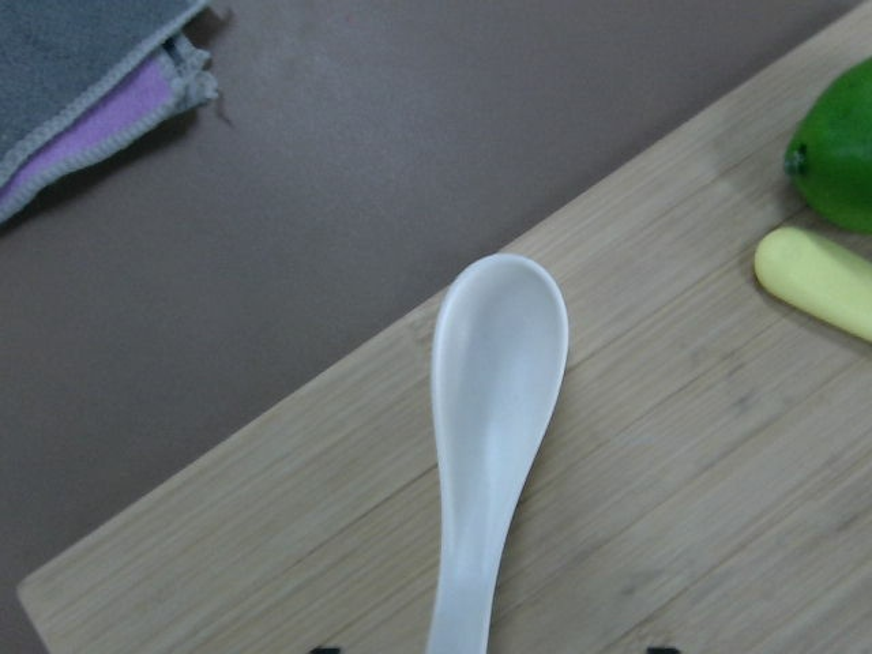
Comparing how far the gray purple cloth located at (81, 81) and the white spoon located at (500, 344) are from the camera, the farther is the gray purple cloth.
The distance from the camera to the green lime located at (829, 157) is 0.16 m.
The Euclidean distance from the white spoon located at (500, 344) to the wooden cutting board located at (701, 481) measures 0.07 m.
